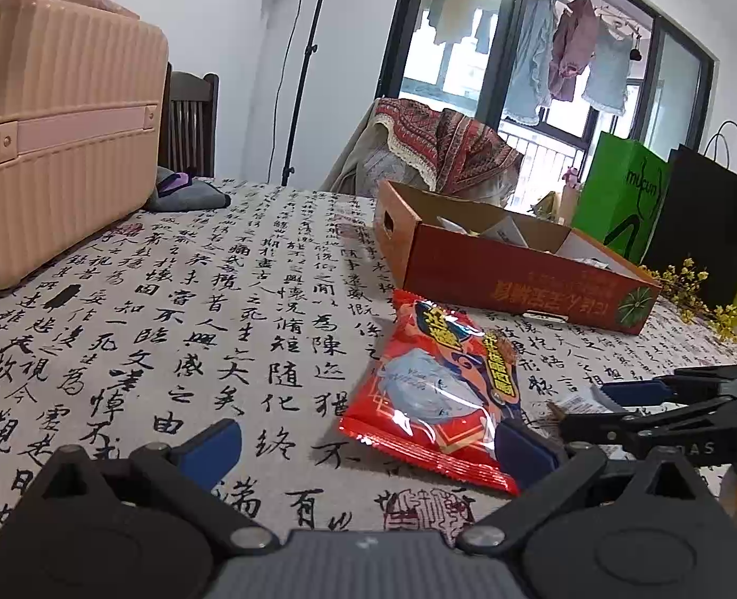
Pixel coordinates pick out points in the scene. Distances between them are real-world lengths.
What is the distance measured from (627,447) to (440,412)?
0.11m

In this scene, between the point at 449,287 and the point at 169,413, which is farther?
the point at 449,287

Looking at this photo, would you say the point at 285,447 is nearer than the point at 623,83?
Yes

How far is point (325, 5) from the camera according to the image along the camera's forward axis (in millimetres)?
1442

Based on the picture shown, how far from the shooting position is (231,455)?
0.12 meters

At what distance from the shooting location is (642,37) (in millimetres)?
2186

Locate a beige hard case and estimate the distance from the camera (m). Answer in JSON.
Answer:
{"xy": [48, 146], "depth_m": 0.226}

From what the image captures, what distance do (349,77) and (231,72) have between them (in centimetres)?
67.3

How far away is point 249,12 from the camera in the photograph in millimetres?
1198

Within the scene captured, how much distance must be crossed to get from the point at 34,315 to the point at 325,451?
0.24 meters

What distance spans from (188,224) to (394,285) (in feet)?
0.84

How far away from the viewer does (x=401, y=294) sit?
1.031 ft

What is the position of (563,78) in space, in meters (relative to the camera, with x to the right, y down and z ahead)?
(1.671, -1.936, 2.758)

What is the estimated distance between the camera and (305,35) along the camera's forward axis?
1.49 meters

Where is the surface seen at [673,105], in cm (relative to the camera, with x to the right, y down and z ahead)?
(232.6, -154.1, 210.3)

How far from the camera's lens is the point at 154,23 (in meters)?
0.58

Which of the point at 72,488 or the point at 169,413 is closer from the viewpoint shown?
the point at 72,488

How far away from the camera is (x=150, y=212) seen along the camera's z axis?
1.491 feet
